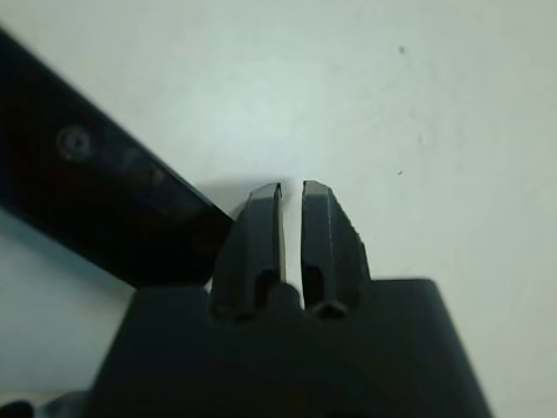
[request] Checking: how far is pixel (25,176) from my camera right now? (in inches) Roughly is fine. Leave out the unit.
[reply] 3
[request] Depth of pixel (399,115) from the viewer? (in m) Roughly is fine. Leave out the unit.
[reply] 0.14
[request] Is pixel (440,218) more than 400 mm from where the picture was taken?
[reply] nope
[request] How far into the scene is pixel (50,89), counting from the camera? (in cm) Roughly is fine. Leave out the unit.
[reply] 8
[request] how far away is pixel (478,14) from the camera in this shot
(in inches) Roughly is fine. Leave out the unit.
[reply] 6
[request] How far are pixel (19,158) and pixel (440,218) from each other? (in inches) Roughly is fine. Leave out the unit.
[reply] 7
